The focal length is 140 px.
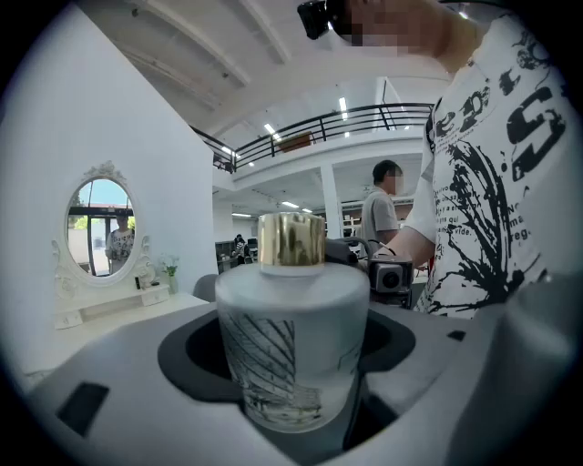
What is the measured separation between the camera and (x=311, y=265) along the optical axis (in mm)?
69

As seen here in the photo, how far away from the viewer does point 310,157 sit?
104.25 inches

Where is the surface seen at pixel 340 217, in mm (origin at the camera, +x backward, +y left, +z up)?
(-2475, -904, 296)

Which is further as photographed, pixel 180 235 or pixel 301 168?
pixel 301 168

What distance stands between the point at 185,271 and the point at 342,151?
3073 mm

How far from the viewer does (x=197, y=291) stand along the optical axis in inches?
37.64

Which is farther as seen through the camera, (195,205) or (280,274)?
(195,205)

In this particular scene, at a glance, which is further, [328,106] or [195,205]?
[328,106]

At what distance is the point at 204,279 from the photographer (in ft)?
3.396

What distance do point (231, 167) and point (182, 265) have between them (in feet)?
11.384

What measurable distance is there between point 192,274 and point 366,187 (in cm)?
460.8

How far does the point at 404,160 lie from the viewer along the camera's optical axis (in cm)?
227.4

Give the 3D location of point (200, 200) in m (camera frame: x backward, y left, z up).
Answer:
(-1.105, 0.827, 0.294)

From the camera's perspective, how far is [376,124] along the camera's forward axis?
242.0 centimetres

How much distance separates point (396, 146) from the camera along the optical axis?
2.061 meters

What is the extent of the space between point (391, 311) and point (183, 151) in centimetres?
150.2

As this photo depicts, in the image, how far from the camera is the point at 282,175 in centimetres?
292.0
